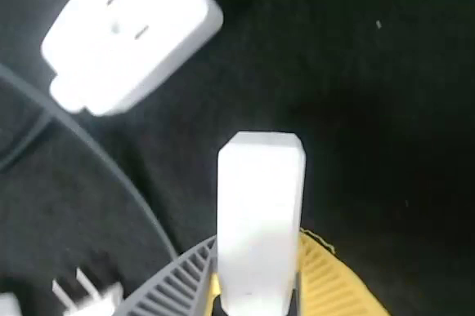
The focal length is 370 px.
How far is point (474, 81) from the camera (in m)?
0.116
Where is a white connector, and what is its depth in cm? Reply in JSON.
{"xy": [259, 194], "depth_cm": 9.6}
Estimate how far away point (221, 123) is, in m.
0.130
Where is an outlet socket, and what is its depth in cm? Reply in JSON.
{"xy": [131, 42], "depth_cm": 10.8}
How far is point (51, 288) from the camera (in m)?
0.161
